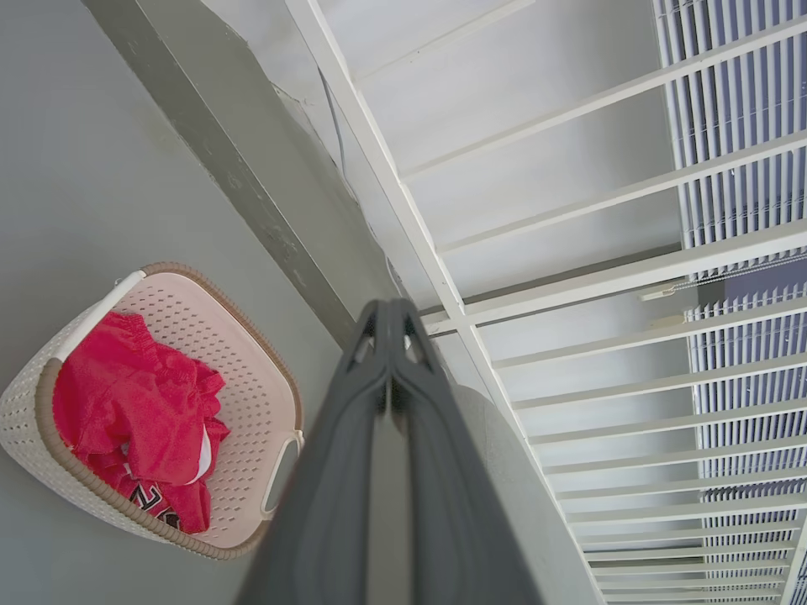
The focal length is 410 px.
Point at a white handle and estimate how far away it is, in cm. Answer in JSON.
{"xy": [102, 307], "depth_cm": 32.3}
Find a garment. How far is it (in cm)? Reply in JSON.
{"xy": [136, 406], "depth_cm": 38.0}
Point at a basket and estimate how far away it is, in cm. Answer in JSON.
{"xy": [196, 322], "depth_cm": 48.8}
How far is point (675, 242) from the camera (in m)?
0.971
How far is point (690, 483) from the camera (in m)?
1.236
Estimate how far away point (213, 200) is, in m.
0.683
